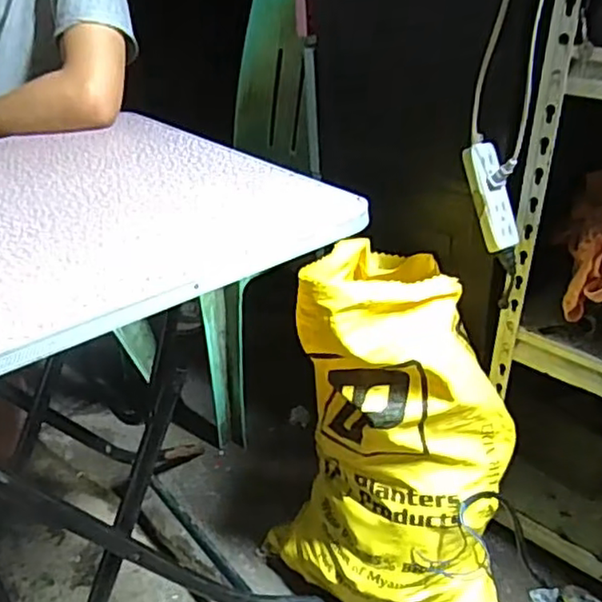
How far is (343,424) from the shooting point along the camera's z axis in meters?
0.867

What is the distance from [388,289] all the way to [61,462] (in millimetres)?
866

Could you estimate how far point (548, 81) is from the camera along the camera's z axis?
2.542 feet

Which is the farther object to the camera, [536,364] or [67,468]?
[67,468]

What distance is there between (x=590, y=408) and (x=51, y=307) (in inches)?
35.99

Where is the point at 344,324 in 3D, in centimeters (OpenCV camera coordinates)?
(5.4, 3.0, 78.2)

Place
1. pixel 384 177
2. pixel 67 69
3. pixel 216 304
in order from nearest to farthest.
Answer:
pixel 67 69 → pixel 384 177 → pixel 216 304

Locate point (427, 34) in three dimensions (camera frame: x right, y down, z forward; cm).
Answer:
(17.2, -35.8, 90.1)

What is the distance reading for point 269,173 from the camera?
28.08 inches

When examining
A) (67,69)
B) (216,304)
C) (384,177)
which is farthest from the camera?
(216,304)

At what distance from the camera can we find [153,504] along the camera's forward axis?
3.767ft

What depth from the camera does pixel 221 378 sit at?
126.0 centimetres

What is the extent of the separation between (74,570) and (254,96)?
1054mm

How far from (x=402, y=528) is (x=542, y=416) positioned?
421 mm

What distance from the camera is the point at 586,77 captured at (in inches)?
29.53

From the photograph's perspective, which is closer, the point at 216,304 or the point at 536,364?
the point at 536,364

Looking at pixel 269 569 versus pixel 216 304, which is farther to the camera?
pixel 216 304

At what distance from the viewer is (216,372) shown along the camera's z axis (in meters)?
1.253

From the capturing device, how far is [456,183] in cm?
92.8

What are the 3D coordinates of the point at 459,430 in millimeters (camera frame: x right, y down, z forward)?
(216, 178, 856)

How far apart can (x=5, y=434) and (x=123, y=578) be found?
393mm

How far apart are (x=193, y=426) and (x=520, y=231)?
83.3 centimetres

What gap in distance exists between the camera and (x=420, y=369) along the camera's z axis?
0.800 meters
